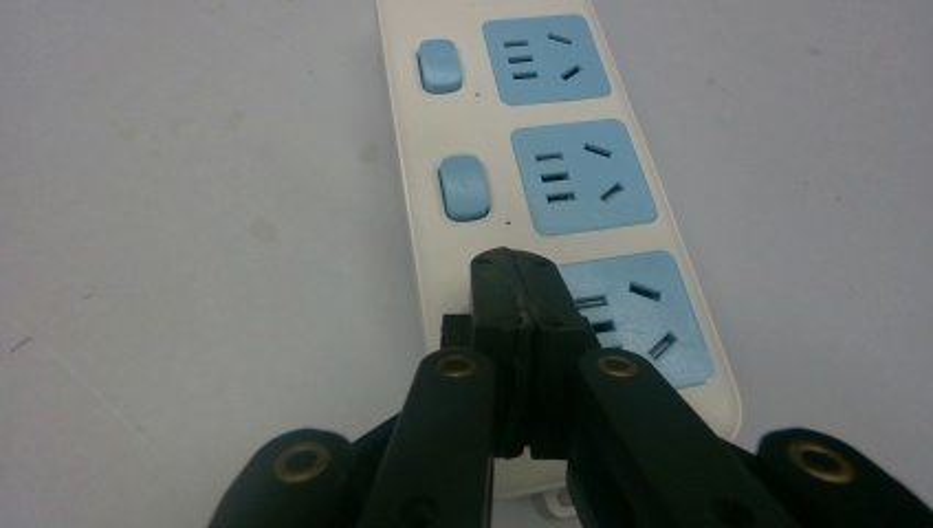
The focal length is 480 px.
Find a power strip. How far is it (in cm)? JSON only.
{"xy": [529, 174], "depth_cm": 12.8}
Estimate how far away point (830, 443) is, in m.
0.060
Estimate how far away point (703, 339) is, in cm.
11.4
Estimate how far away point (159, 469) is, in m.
0.122
